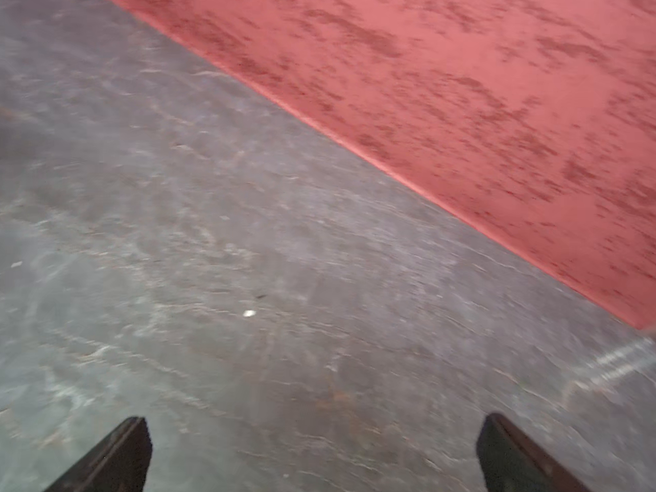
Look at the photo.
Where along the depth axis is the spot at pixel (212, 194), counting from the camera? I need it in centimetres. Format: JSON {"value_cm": 34.6}
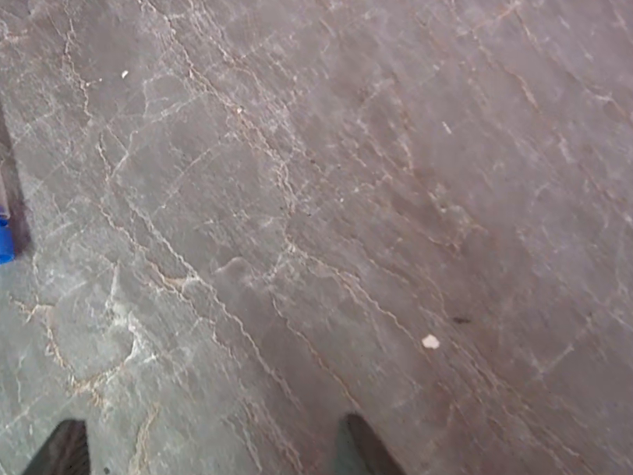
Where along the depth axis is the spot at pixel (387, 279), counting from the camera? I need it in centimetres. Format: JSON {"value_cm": 24.7}
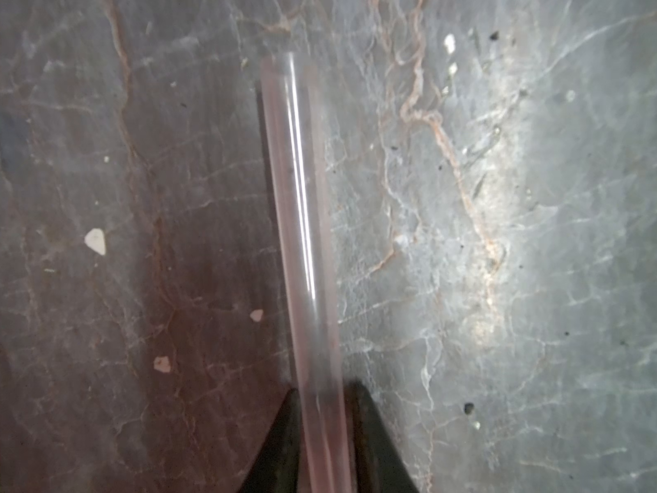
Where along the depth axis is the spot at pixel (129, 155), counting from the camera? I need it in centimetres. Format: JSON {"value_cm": 9.2}
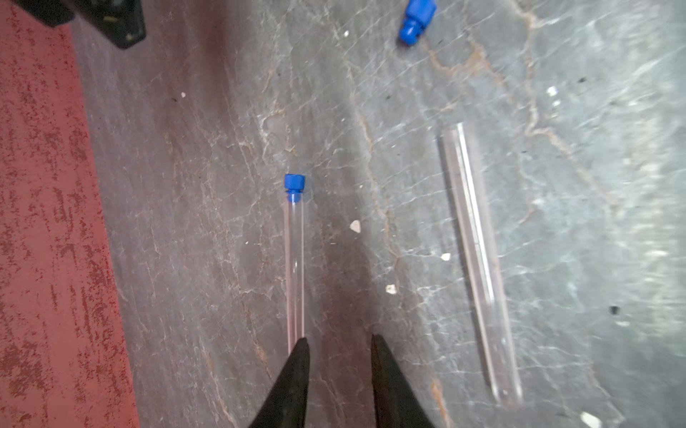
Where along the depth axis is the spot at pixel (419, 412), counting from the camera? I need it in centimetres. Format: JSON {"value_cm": 6.2}
